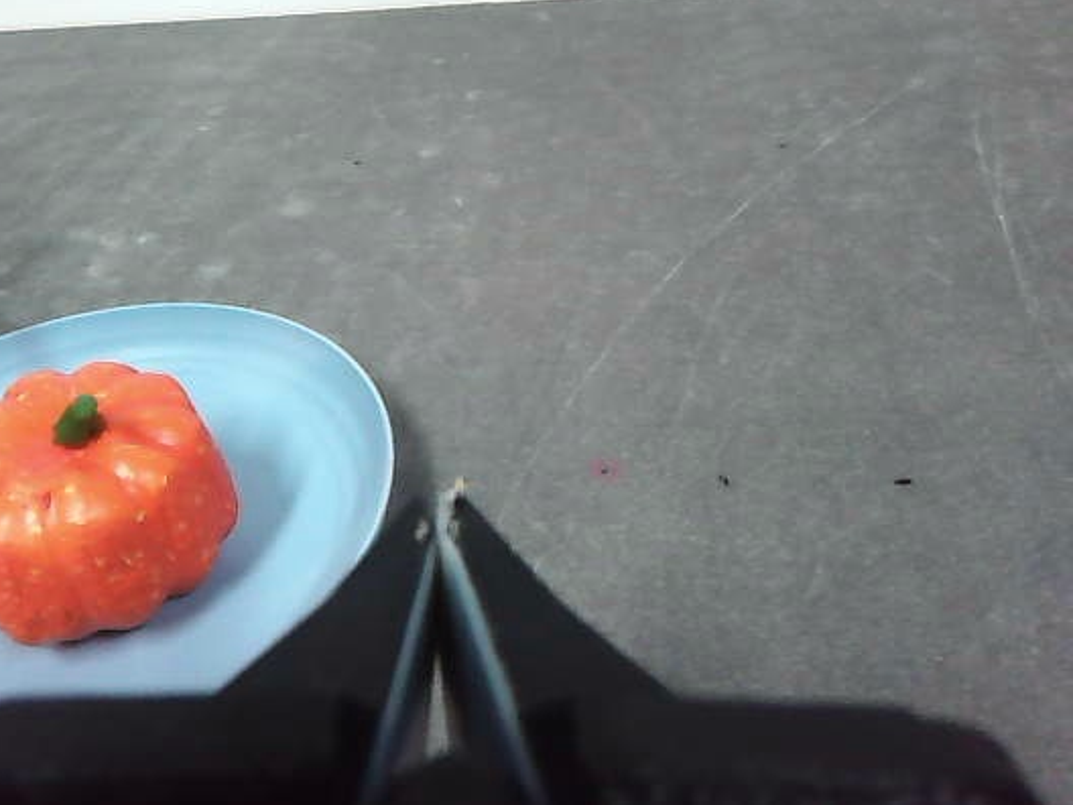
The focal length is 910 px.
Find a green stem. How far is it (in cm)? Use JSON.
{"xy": [78, 425], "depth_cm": 24.3}
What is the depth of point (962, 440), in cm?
29.4
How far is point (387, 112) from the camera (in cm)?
56.2
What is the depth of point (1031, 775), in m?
0.21
